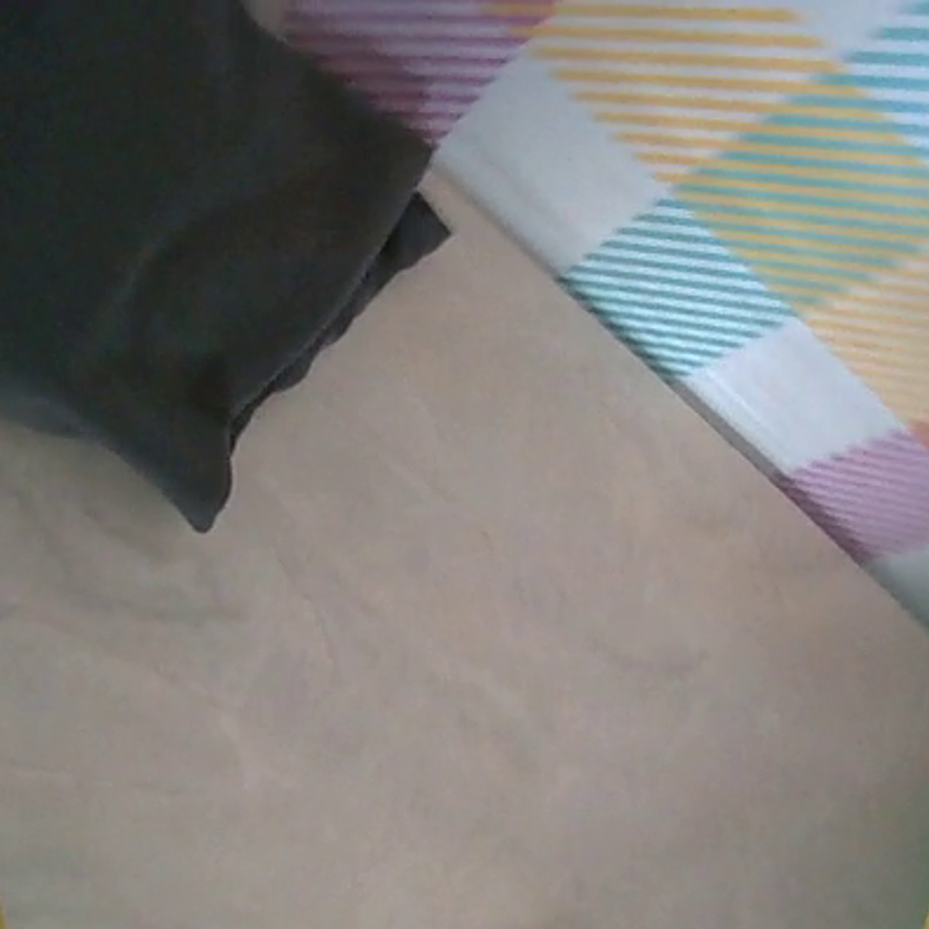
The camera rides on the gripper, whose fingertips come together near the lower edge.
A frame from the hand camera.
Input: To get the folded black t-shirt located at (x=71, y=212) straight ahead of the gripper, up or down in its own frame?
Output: up
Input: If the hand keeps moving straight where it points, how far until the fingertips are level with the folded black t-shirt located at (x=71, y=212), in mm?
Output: 253 millimeters
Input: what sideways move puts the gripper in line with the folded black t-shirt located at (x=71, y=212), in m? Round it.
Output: 0.13 meters to the left
